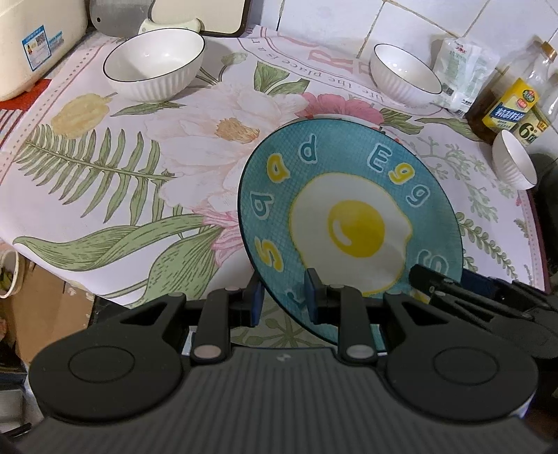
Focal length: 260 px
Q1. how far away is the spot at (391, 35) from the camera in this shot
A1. About 33.3 centimetres.

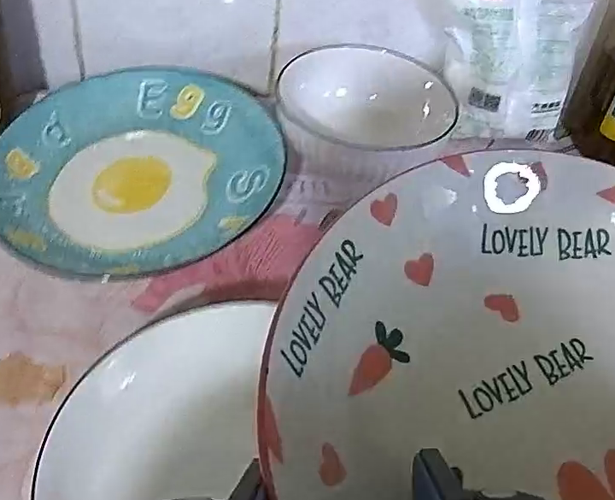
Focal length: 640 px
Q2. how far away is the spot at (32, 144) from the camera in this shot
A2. About 41.5 centimetres.

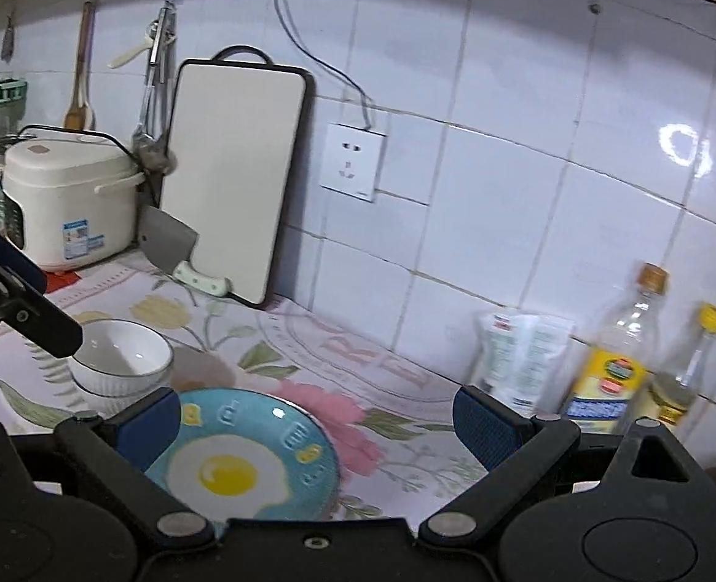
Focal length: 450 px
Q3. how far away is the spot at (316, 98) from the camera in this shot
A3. About 60.3 centimetres.

